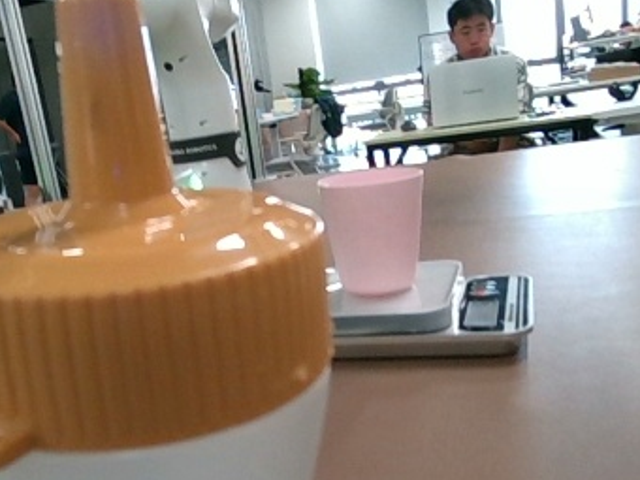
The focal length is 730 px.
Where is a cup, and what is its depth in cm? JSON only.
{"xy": [375, 204], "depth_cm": 50.1}
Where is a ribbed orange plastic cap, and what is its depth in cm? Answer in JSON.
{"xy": [132, 315], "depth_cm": 8.5}
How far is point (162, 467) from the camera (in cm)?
9.1
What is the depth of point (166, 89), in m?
1.092
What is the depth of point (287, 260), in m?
0.094
